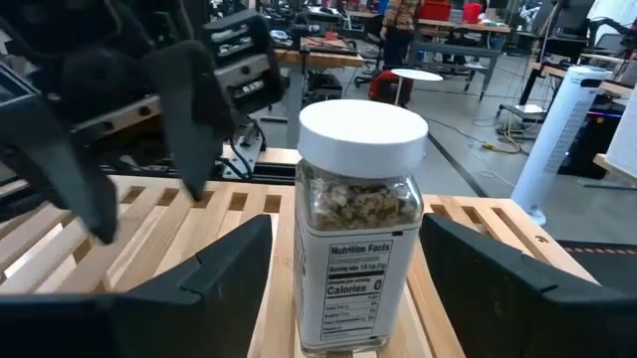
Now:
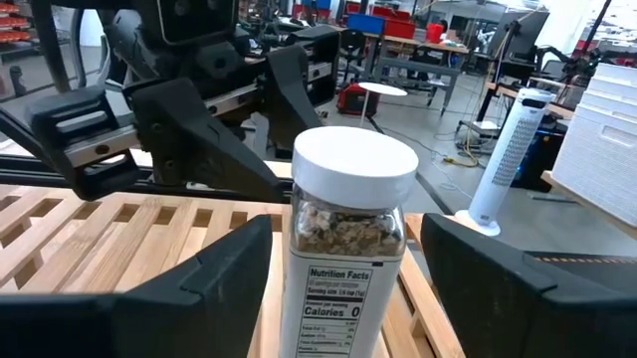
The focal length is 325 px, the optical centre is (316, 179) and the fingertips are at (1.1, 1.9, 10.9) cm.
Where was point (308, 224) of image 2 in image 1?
[324, 201]
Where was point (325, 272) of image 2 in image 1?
[346, 249]
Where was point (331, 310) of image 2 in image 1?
[354, 287]
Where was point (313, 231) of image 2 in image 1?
[330, 208]
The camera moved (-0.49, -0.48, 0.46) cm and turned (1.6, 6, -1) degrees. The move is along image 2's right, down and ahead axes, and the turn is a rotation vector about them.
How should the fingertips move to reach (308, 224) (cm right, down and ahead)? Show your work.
Same point in image 1: (324, 201)
Lens distortion: small, but there's too little parallax to triangulate reliably
Depth by eye ≈ 11.0 cm
Right of the camera = (x − centre x) × depth ÷ focal length = (308 − 316) × 11.0 ÷ 325 = -0.3 cm
Down from the camera = (y − centre y) × depth ÷ focal length = (224 − 179) × 11.0 ÷ 325 = 1.5 cm
From the fingertips = (right, down, depth) − fingertips = (-0.3, 1.5, 11.0) − (1.1, 1.9, 10.9) = (-1.4, -0.4, 0.1) cm
If I closed now, would that point be between the fingertips? yes
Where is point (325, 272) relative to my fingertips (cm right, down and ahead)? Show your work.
Same point in image 1: (346, 249)
Lens distortion: small
Without the rotation = (346, 249) rotated by (-1.6, -6, 1) degrees = (311, 258)
Disparity in x = 311 − 325 = -14 px
Pixels from centre = 311 − 316 = -5 px
Depth = (focal length × move right − pixels from centre × move ahead) ÷ disparity = (325 × (-0.49) − (-5) × 0.46) ÷ (-14) = (-159.25 − (-2.3)) ÷ (-14) = -156.95 ÷ (-14) = 11.2 cm
Right of the camera = (x − centre x) × depth ÷ focal length = (325 − 316) × 11.2 ÷ 325 = 0.3 cm
Down from the camera = (y − centre y) × depth ÷ focal length = (272 − 179) × 11.2 ÷ 325 = 3.2 cm
From the fingertips = (right, down, depth) − fingertips = (0.3, 3.2, 11.2) − (1.1, 1.9, 10.9) = (-0.8, 1.3, 0.3) cm
If I closed now, would that point be between the fingertips? maybe
